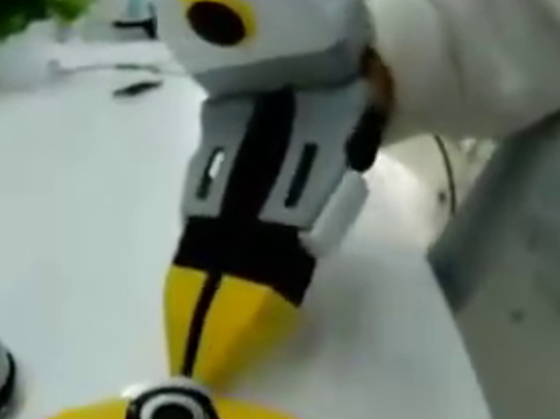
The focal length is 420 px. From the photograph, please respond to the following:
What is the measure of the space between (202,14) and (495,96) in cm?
16.9

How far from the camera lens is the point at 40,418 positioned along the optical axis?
120 millimetres

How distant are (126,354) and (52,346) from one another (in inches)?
1.28

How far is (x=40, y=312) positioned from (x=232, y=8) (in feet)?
0.51

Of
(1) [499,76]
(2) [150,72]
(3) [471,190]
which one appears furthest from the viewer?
(2) [150,72]

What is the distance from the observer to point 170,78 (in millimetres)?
775

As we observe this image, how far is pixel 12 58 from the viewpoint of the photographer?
63.6 cm

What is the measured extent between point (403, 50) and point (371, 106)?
0.249 ft

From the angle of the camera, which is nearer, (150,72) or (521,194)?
(521,194)

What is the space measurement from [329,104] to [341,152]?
0.02 meters

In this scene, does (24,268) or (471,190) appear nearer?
(24,268)

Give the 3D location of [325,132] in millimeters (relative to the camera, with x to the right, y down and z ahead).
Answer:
(18, -28, 155)

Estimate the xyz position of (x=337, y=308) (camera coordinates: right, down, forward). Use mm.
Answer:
(31, 49, 210)

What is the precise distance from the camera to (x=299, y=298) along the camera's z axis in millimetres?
152

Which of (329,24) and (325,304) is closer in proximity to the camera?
(329,24)

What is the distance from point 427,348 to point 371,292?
0.158ft

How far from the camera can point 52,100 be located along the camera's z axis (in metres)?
0.56

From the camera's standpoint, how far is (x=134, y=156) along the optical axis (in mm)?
368

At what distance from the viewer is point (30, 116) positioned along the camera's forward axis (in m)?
0.47

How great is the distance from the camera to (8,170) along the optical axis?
308mm

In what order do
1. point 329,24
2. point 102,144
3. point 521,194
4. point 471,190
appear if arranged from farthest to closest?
point 102,144 → point 471,190 → point 521,194 → point 329,24

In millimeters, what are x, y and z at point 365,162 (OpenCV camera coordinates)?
(34, -18, 162)

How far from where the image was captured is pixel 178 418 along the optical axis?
0.391 feet
